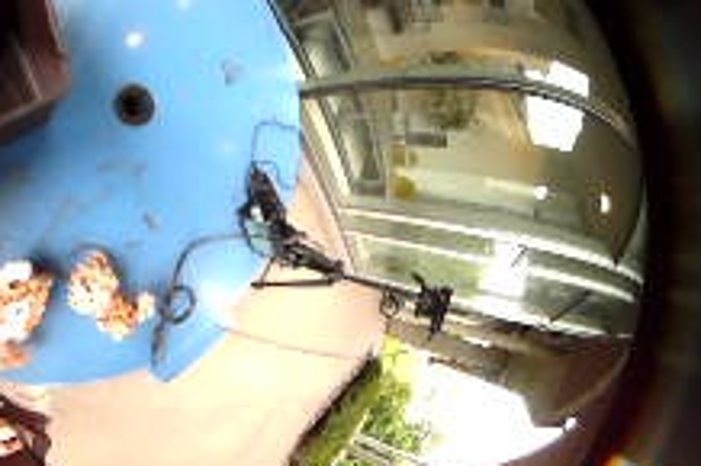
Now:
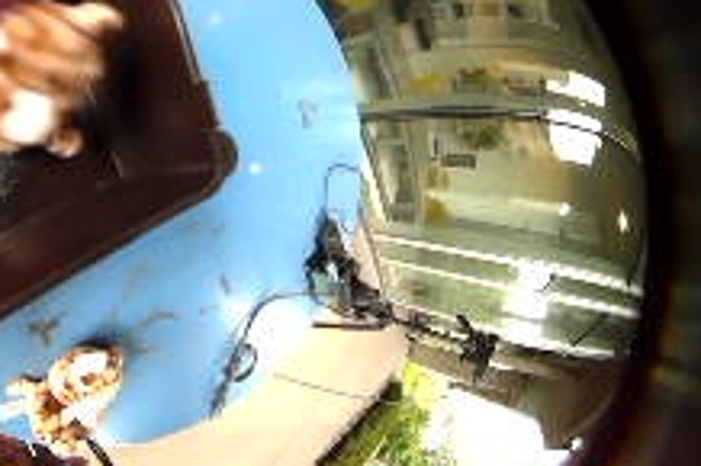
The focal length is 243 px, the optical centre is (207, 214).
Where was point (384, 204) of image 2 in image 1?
[349, 179]
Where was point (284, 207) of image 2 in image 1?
[208, 155]
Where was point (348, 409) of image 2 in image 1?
[328, 383]
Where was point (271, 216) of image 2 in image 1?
[194, 163]
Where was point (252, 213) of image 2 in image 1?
[173, 158]
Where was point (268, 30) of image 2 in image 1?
[192, 1]
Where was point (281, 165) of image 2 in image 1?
[203, 117]
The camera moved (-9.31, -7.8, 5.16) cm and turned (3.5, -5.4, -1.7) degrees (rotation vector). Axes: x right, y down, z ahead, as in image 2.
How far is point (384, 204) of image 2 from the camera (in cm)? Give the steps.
In image 1: (349, 179)
Lens distortion: too large to triangulate
Depth by eye ≈ 154.5 cm
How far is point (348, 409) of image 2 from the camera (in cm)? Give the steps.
In image 1: (328, 383)
Lens distortion: too large to triangulate
Depth by eye ≈ 217.6 cm
